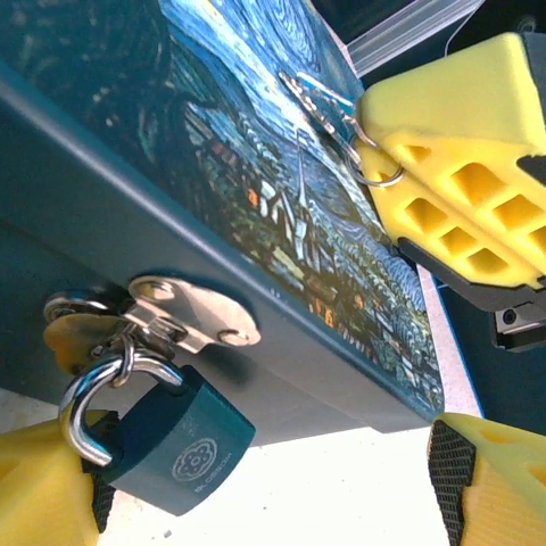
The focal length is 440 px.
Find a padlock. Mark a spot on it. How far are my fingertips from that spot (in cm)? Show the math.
Where the fingertips would meet: at (272, 435), depth ≈ 9.3 cm
Padlock: at (176, 446), depth ≈ 7.8 cm
Ahead = object depth − fingertip depth = 7.8 − 9.3 = -1.5 cm
Right of the fingertips ≈ -1.7 cm
Down from the fingertips ≈ -0.3 cm
Total distance = √(ahead² + right² + down²) = √((-1.5)² + (-1.7)² + (-0.3)²) = 2.3 cm
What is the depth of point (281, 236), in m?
0.072
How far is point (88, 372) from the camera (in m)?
0.071
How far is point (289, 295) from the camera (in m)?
0.068
